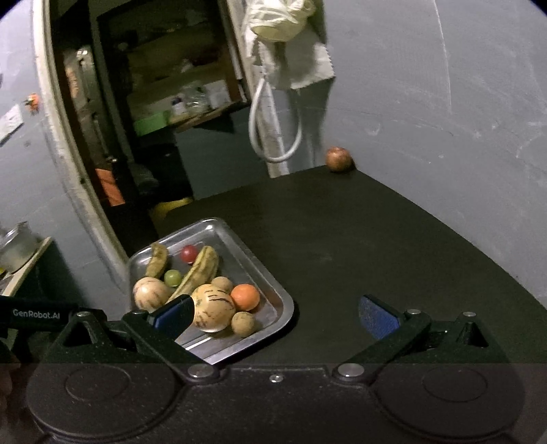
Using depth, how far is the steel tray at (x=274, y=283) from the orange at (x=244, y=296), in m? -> roughly 0.042 m
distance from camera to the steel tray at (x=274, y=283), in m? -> The depth is 0.311 m.
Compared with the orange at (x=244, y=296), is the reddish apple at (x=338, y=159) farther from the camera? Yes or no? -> Yes
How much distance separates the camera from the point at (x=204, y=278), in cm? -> It's roughly 33.4 cm from the lens.
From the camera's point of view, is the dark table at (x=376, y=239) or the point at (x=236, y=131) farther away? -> The point at (x=236, y=131) is further away.
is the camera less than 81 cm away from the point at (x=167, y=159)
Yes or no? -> No
